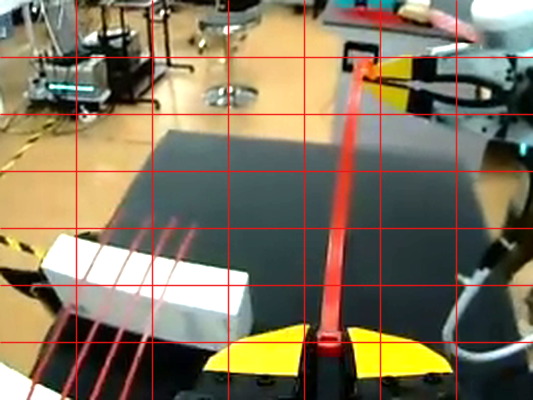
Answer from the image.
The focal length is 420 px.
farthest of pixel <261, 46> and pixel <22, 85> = Pixel <261, 46>
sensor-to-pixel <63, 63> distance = 2.51 meters
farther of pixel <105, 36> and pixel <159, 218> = Pixel <105, 36>
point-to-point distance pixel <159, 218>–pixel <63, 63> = 2.35 meters
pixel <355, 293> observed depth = 0.61 meters
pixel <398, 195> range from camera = 0.78 meters
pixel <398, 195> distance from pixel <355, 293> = 0.26 meters
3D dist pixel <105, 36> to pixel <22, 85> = 1.18 meters
